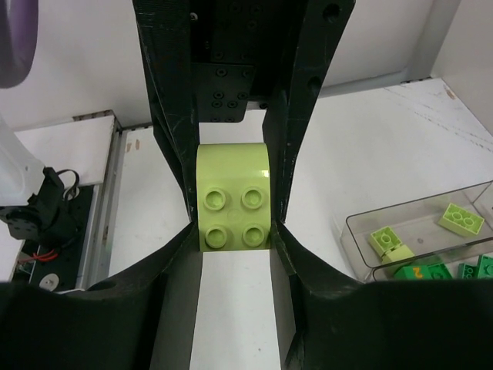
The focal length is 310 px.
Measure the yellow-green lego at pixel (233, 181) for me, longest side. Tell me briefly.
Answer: around 4.9 centimeters
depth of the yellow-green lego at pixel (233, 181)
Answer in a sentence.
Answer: That's 13.4 centimeters.
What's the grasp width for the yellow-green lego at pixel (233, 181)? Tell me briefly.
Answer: Maybe 3.2 centimeters.
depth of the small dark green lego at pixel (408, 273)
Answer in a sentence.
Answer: It's 38.1 centimeters away.
